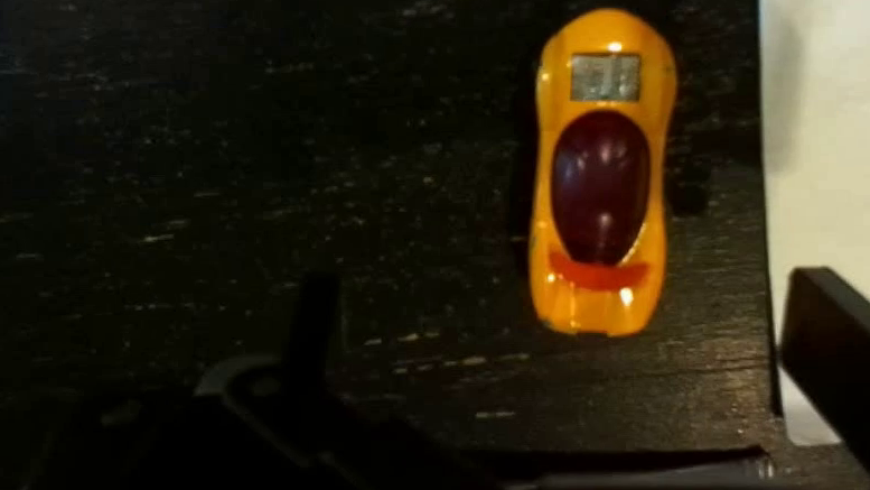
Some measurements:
The black table at (138, 131) has a depth from the camera of 0.209 meters.
The physical length of the small orange toy car at (602, 299) comes to roughly 0.071 meters.
The small orange toy car at (602, 299) measures 0.028 meters across.
The camera is separated from the small orange toy car at (602, 299) by 0.179 meters.
